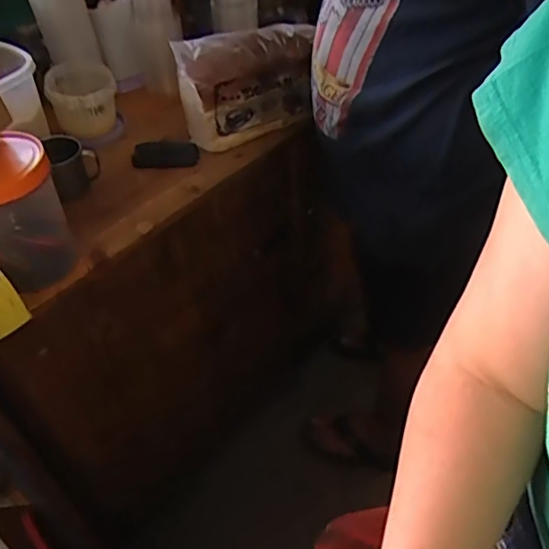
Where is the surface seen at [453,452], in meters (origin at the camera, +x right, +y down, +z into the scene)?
(0.123, 0.123, 0.394)

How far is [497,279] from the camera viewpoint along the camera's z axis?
35.5 cm

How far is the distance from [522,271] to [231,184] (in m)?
0.724

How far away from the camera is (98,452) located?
1164 mm

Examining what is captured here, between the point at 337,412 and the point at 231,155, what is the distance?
2.572 ft

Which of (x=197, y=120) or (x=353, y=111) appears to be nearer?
(x=353, y=111)

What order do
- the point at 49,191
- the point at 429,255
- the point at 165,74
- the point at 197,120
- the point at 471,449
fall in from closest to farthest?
the point at 471,449 → the point at 49,191 → the point at 429,255 → the point at 197,120 → the point at 165,74

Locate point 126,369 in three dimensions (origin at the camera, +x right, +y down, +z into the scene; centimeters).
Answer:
(-27.7, 17.8, 107.2)

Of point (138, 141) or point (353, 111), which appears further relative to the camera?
point (138, 141)

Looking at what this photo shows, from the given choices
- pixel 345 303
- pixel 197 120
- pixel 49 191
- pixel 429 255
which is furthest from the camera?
pixel 345 303

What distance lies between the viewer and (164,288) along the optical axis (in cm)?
100.6

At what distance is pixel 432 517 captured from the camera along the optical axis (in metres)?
0.391

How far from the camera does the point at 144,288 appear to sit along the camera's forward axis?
960mm

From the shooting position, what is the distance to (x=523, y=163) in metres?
0.316

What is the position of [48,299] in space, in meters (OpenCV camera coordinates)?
(-0.318, 0.035, 0.802)

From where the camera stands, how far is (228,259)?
1125 millimetres

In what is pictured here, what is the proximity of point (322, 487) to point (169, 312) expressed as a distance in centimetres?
67.2

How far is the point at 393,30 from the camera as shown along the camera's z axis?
712 mm

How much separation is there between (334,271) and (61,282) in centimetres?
76.2

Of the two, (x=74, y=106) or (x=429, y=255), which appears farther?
(x=74, y=106)

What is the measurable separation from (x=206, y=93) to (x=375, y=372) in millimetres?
859

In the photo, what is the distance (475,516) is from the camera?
0.395m

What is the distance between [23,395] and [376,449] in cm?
90.9
